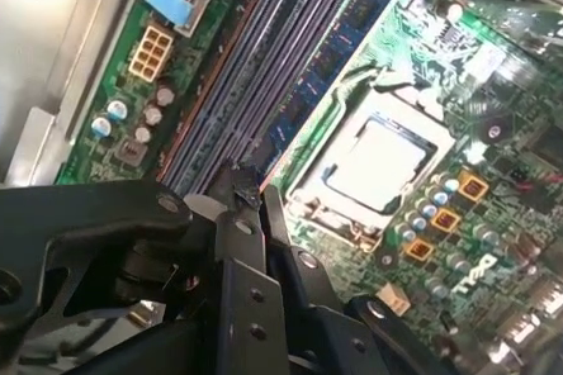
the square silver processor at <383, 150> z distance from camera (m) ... 0.21
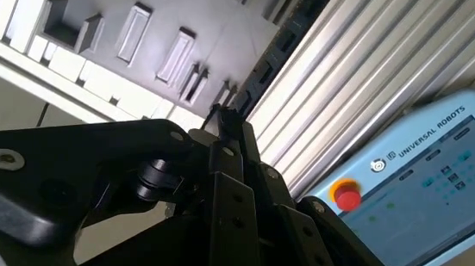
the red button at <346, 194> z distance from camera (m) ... 0.38
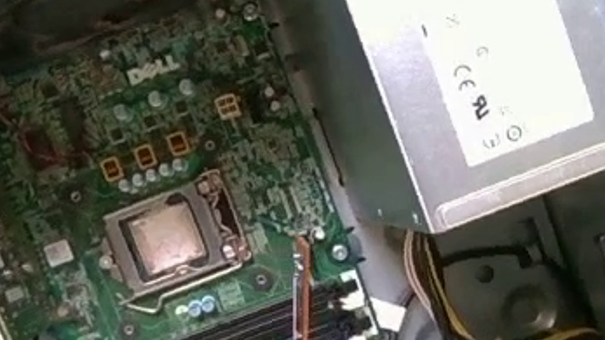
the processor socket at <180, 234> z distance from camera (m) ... 0.36
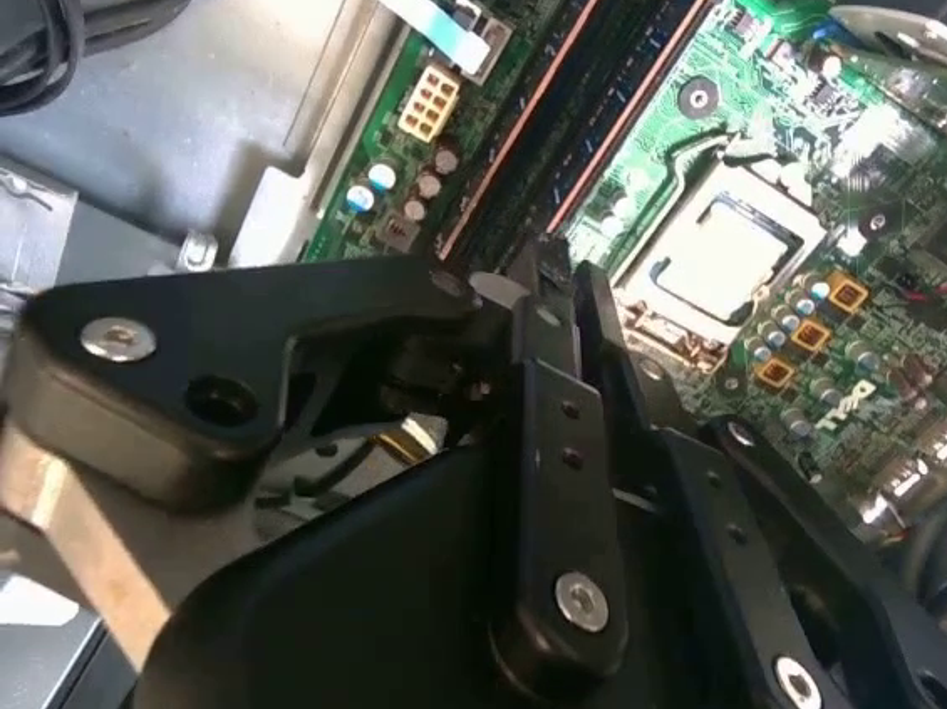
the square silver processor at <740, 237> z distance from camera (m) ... 0.21
